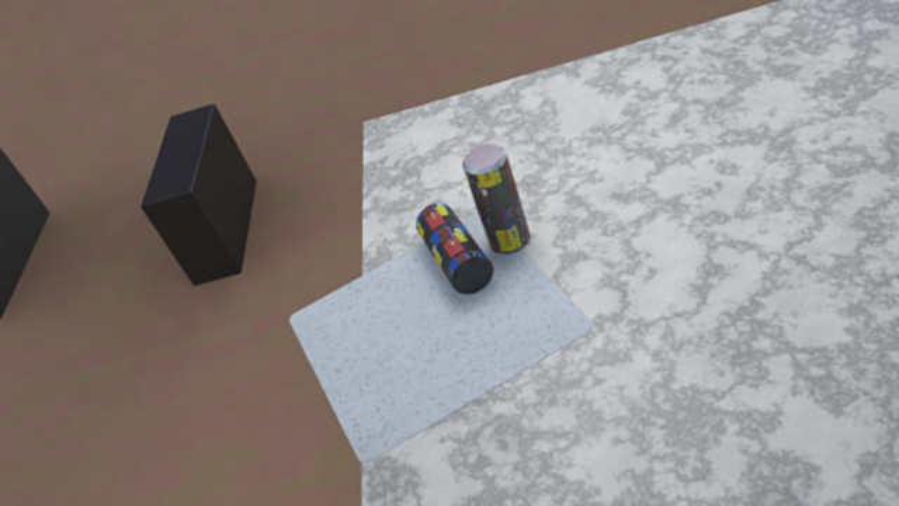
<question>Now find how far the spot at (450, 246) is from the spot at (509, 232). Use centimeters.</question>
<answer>7cm.</answer>
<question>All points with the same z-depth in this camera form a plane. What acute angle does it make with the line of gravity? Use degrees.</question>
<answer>40°.</answer>
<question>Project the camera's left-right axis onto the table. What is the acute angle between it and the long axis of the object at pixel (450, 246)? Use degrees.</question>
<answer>68°.</answer>
